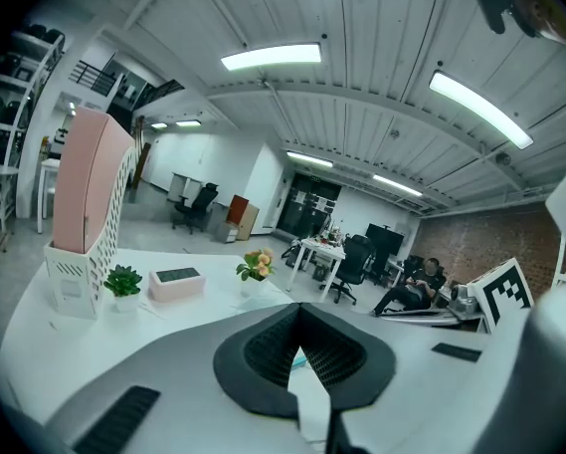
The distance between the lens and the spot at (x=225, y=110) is 9.8 feet.
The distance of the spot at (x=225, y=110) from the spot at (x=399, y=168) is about 14.1 feet.
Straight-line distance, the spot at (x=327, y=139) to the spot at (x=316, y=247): 8.5 feet.
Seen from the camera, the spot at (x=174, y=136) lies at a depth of 13.4 feet.
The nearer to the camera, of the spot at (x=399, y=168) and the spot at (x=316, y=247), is the spot at (x=316, y=247).
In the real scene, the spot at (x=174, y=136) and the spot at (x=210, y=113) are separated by 6.3 feet, point to point.
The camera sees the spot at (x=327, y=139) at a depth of 10.0 feet.
